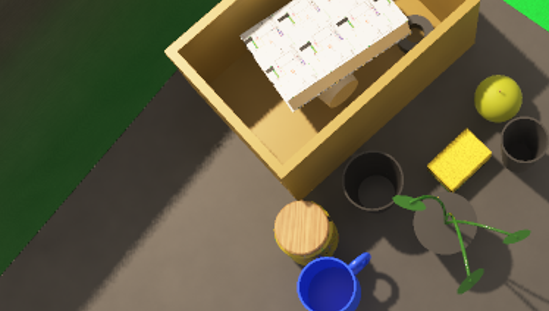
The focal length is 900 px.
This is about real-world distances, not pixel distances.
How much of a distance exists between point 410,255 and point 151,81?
2.183ft

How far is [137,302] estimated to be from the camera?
141.5cm

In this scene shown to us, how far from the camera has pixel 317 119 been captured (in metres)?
1.435

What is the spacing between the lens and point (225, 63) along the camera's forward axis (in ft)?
4.801

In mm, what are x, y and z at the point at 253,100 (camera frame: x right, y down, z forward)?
(-33, -89, 1461)

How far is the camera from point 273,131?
1.443m

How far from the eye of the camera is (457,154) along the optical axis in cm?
135.2

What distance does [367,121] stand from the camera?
52.41 inches

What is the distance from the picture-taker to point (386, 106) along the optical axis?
1344 millimetres

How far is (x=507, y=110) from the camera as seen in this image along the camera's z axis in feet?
4.377

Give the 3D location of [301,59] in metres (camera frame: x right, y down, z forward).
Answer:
(0.040, -0.141, 1.321)

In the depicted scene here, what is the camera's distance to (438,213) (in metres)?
1.287

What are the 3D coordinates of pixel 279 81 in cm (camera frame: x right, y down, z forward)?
(0.8, -10.8, 131.6)
